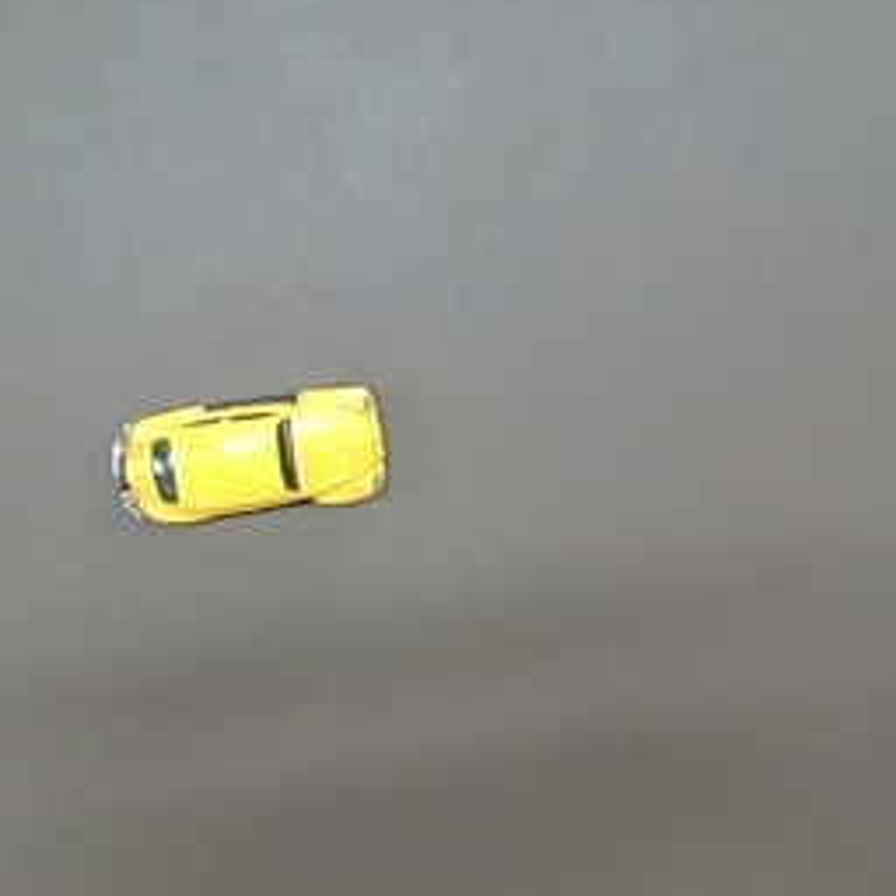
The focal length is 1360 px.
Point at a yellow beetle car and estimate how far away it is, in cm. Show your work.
Location: (309, 446)
Edge pixels: (113, 473), (384, 440)
Apparent span = sqrt((384 - 113)**2 + (473 - 440)**2) = 273 px
True span ~ 11.1 cm
Distance = focal length * true span / apparent span = 1360 * 11.1 / 273 = 55.3 cm
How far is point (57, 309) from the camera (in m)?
0.558
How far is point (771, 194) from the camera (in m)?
0.553
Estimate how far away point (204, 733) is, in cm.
59.1
